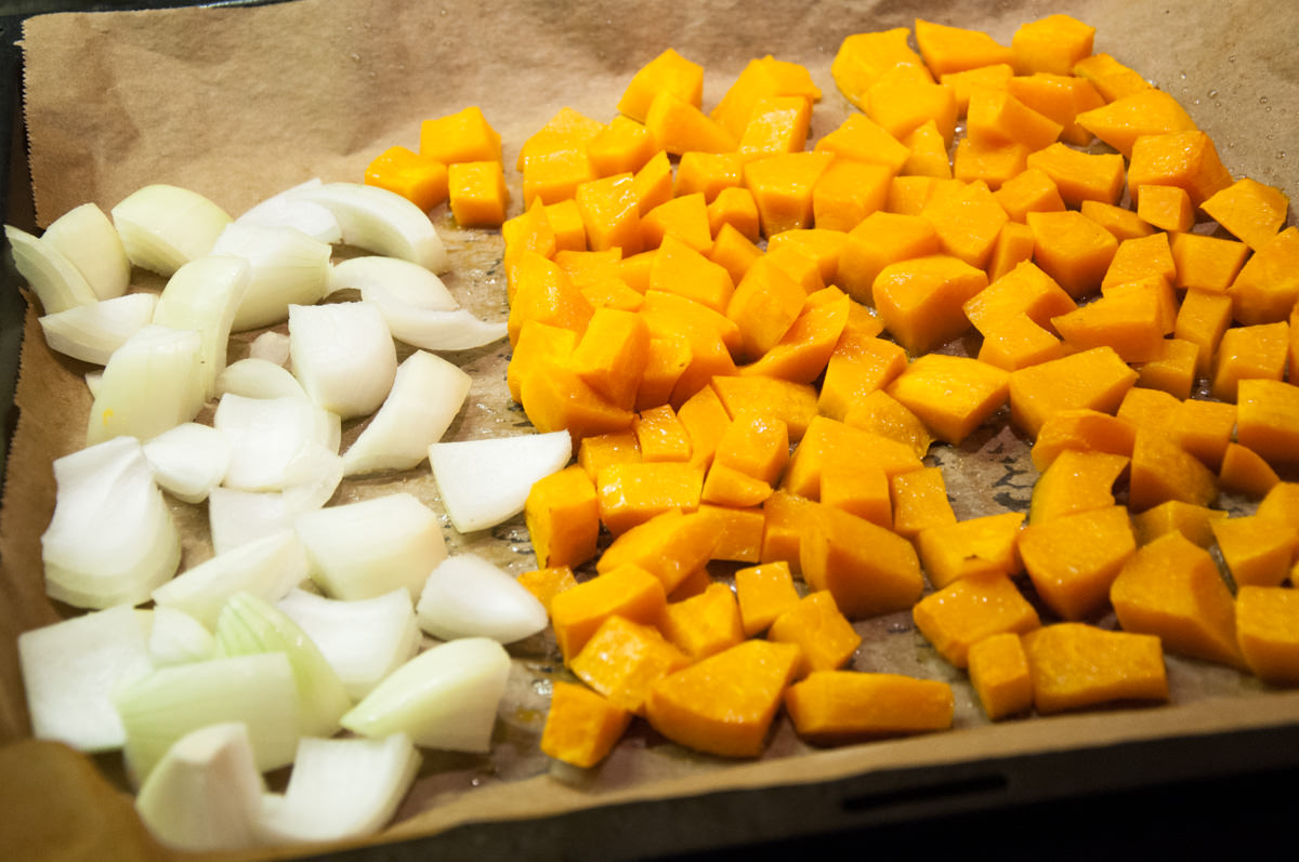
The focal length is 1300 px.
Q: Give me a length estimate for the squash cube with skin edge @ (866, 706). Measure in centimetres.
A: 4.3 centimetres
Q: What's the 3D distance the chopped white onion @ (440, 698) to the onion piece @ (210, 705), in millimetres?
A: 56 millimetres
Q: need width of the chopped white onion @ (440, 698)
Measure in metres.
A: 0.027 metres
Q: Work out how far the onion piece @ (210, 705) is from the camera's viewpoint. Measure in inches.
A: 12.7 inches
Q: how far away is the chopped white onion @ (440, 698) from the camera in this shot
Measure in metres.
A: 0.328 metres
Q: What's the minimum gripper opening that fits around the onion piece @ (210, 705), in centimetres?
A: 3.0 centimetres
